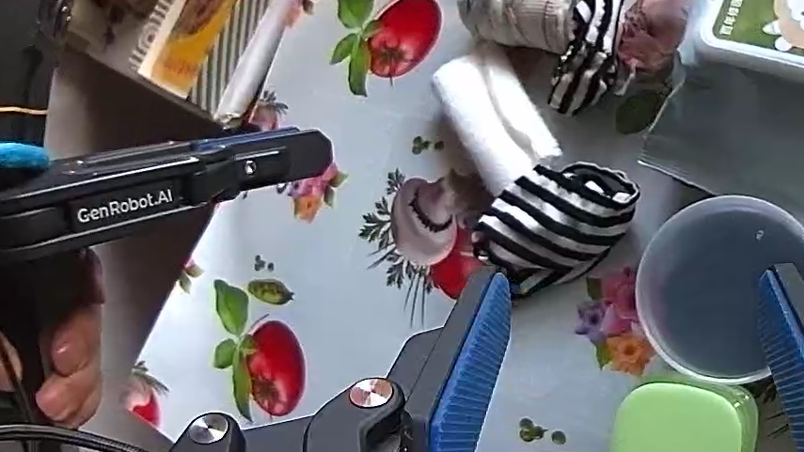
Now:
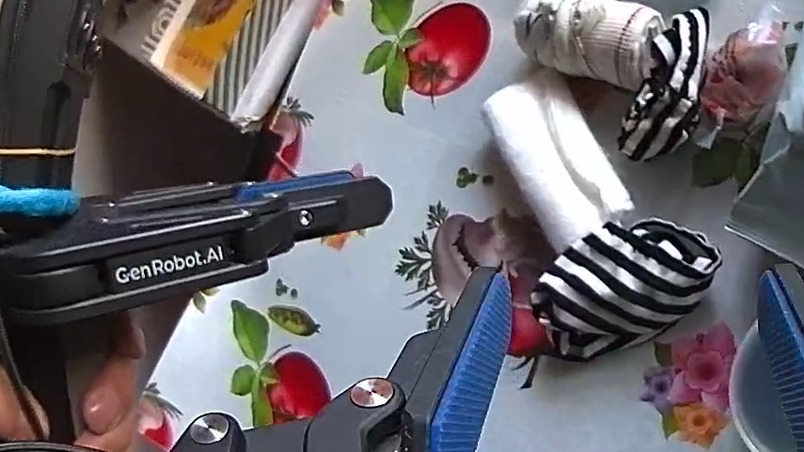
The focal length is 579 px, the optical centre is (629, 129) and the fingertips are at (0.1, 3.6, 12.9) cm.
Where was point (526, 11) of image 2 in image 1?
out of view
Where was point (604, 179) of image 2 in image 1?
[535, 130]
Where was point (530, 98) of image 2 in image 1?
[473, 67]
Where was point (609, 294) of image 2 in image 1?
[538, 228]
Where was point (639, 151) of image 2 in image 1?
[565, 104]
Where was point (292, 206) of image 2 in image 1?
[239, 156]
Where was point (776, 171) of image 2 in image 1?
[677, 104]
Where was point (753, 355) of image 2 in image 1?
[659, 269]
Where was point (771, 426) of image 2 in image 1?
[685, 339]
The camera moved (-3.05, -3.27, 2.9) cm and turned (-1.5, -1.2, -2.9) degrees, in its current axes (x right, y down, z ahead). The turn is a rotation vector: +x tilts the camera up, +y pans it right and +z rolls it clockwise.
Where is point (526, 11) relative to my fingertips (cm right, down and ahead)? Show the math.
Match in image 1: out of view, so can't triangulate
Estimated depth ≈ 30.0 cm
Right of the camera ≈ -5.5 cm
Down from the camera ≈ -6.3 cm
From the fingertips = (right, down, depth) - fingertips = (-5.5, -6.3, 30.0) - (0.1, 3.6, 12.9) = (-5.6, -9.9, 17.1) cm
If I closed now, would that point be between the fingertips? no
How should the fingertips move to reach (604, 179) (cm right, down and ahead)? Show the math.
Match in image 1: (535, 130)
Lens distortion: small
Without the rotation = (535, 130) rotated by (1.5, 1.2, 2.9) degrees = (548, 110)
Disparity in y = 110 - 179 = -69 px
Pixels from centre = 110 - 129 = -19 px
Depth = (focal length × move down - pixels from centre × move ahead) / disparity = (579 × (-3.27) - (-19) × 2.9) / (-69) = (-1893.33 - (-55.1)) / (-69) = -1838.23 / (-69) = 26.6 cm
Right of the camera = (x - centre x) × depth / focal length = (604 - 629) × 26.6 / 579 = -1.1 cm
Down from the camera = (y - centre y) × depth / focal length = (179 - 129) × 26.6 / 579 = 2.3 cm
From the fingertips = (right, down, depth) - fingertips = (-1.1, 2.3, 26.6) - (0.1, 3.6, 12.9) = (-1.2, -1.3, 13.7) cm
If I closed now, would that point be between the fingertips? no
